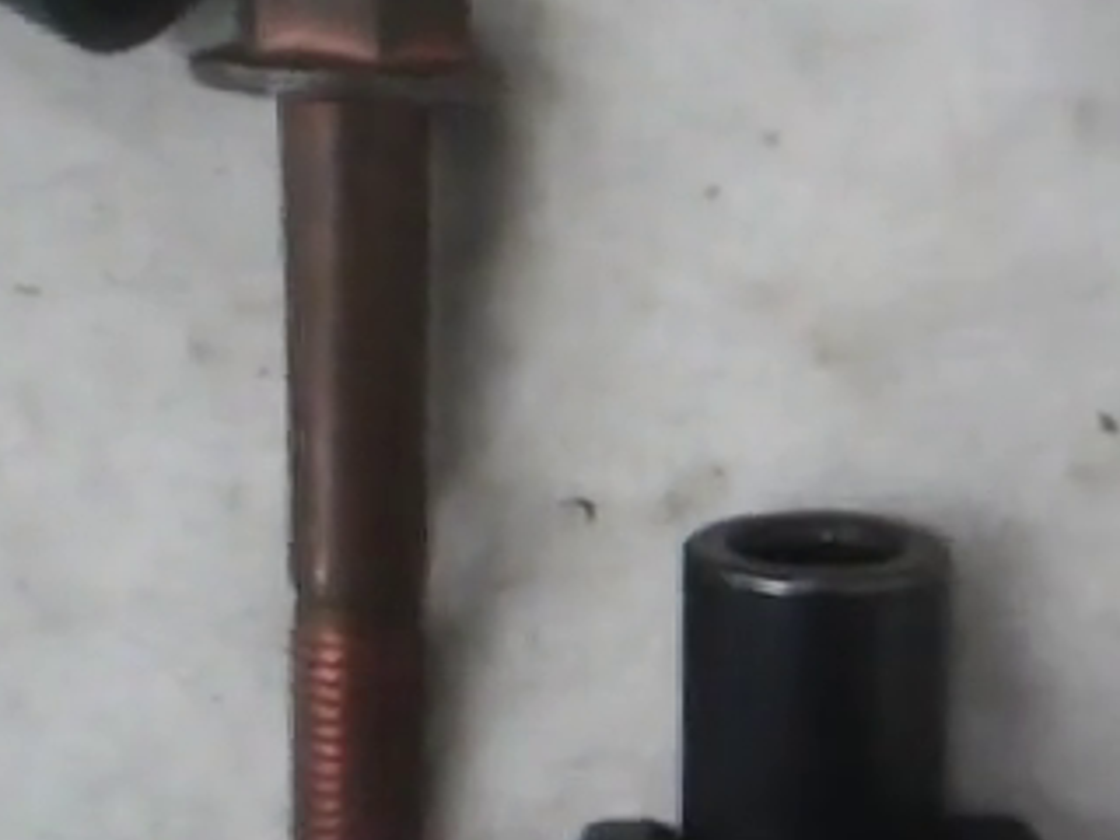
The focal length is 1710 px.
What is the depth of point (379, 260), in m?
0.115
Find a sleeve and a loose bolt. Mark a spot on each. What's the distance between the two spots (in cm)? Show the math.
Sleeve: pixel (810, 701), depth ≈ 10.4 cm
Loose bolt: pixel (358, 453), depth ≈ 11.8 cm
Gap in the image plane ≈ 3.5 cm
Depth gap = 11.8 - 10.4 = 1.4 cm
Total distance = √(gap in the image plane² + depth gap²) = √(3.5² + 1.4²) = 3.8 cm
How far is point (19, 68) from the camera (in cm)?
13.1
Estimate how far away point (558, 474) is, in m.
0.125
